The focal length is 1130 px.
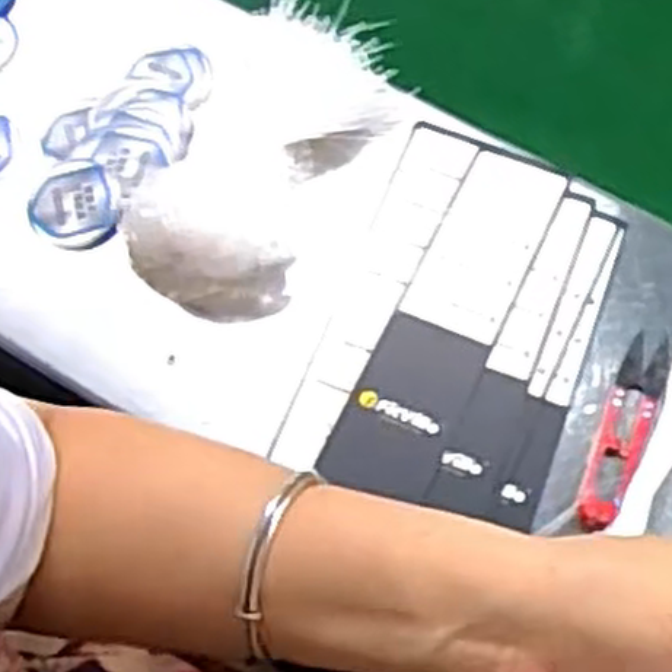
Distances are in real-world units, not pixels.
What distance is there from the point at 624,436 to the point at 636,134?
0.204 metres

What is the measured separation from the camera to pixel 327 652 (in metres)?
0.386

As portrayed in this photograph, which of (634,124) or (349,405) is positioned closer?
(349,405)

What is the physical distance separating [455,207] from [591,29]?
17.0cm

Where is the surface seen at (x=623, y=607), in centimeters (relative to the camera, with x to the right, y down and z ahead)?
(8.3, 7.9, 32.8)

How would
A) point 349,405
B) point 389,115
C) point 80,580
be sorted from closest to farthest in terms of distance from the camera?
1. point 80,580
2. point 349,405
3. point 389,115

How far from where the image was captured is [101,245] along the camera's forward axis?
579 mm

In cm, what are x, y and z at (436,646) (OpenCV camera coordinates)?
(3.2, 9.8, 36.0)

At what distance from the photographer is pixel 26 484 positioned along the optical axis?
403mm

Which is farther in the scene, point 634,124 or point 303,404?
point 634,124

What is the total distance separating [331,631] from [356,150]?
11.55 inches

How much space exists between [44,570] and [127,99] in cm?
28.8

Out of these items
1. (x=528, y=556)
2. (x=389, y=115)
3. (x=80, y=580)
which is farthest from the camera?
(x=389, y=115)

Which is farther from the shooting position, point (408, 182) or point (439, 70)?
point (439, 70)

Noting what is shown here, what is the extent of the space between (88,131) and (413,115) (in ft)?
0.570

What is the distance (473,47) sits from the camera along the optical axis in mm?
668

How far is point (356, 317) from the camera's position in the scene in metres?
0.557

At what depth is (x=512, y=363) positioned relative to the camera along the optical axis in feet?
1.776

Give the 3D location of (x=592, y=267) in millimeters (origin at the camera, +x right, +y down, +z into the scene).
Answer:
(129, -34, 564)

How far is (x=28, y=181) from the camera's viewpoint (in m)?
0.594

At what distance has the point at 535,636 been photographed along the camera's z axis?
13.37 inches

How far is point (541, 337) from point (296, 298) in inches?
4.92

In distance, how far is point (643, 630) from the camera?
0.325 m
